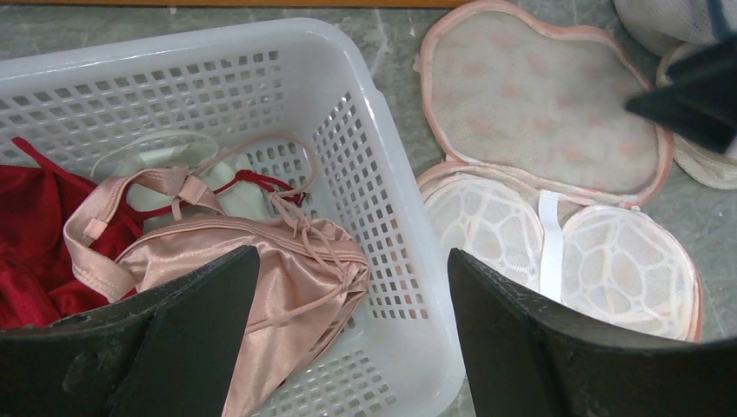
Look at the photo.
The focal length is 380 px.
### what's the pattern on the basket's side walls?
Rows of small rectangular holes

### When you look at this picture and think about how far things are from the camera, which would you say is nearer, pixel 81,89 or pixel 566,63?
Pixel 81,89

### pixel 323,33 or pixel 161,322 nearer to camera
Pixel 161,322

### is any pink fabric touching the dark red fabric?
Yes, it is.

### Assess if pixel 563,21 is at a larger distance from the camera than the dark red garment seen at 35,234. Reply YES or NO.
YES

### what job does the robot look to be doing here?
It seems to be sorting laundry with a plastic basket.

